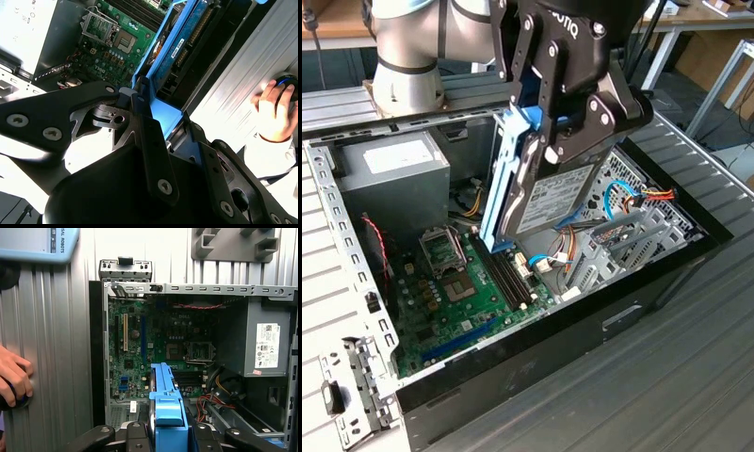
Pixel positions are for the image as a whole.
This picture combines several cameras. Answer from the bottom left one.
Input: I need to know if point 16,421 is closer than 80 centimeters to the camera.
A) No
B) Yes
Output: B
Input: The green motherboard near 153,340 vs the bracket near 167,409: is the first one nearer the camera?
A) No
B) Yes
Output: A
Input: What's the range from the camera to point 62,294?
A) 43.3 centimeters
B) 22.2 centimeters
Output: A
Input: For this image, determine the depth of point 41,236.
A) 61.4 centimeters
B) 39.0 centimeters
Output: B
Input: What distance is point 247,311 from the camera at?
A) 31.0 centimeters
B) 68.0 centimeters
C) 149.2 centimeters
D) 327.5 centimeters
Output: A
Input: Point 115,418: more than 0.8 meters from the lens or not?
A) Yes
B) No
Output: B
